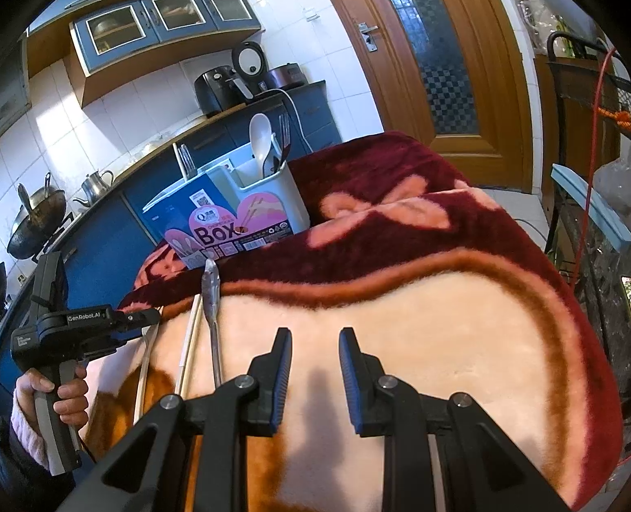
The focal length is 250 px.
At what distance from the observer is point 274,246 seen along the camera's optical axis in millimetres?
274

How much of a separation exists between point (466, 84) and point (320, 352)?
4.507 feet

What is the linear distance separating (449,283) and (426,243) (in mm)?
46

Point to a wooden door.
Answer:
(443, 70)

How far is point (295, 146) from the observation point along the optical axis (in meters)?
1.141

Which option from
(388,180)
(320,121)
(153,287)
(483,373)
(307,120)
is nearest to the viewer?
(483,373)

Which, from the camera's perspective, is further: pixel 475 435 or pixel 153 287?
pixel 153 287

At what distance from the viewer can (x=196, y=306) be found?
231mm

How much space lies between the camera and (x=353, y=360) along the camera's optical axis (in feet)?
0.296

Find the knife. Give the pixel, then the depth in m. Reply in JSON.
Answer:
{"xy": [213, 310], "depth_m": 0.218}

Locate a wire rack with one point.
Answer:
(553,216)

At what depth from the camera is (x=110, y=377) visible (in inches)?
8.10

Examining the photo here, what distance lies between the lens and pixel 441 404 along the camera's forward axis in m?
0.066

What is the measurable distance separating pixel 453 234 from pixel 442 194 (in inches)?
2.70

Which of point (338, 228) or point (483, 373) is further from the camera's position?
point (338, 228)

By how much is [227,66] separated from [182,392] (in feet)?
4.508

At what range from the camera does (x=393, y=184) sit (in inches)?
11.71

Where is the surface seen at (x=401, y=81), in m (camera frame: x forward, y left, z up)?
(1.010, -0.445, 0.914)

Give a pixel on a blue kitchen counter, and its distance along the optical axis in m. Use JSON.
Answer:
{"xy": [137, 191], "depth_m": 0.596}

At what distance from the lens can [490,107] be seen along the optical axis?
2.808ft

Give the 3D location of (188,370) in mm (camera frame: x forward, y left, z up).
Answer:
(174, 107, -94)
